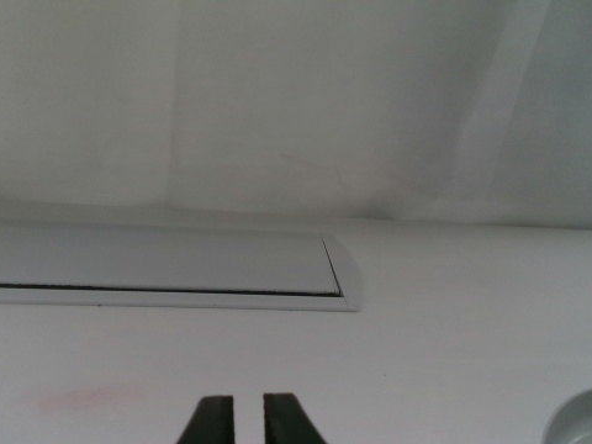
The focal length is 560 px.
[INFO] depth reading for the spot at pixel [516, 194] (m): 0.60
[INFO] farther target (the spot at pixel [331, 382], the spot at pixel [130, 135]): spot at pixel [130, 135]
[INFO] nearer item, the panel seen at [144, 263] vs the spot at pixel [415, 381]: spot at pixel [415, 381]
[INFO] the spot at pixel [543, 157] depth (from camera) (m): 0.58
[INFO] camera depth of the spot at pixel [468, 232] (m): 0.58
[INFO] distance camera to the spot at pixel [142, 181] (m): 0.54
